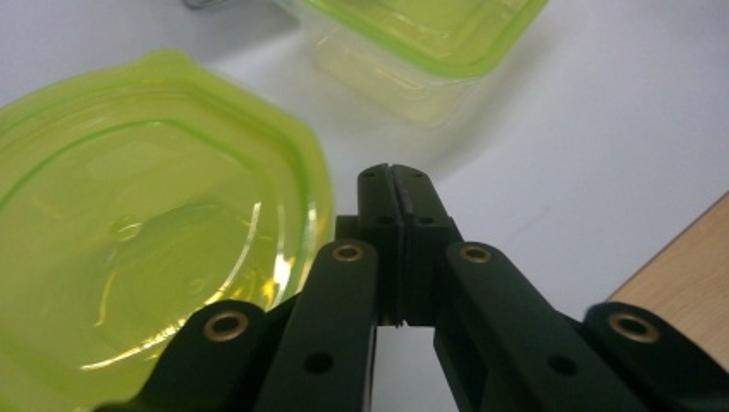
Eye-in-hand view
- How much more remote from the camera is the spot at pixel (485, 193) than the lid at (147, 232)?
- ~1.2 inches
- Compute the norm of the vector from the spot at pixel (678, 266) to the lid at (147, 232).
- ~10.0 inches
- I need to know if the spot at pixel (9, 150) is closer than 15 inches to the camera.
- yep
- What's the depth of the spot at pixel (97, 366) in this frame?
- ~4.6 inches
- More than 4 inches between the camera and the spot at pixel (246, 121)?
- yep
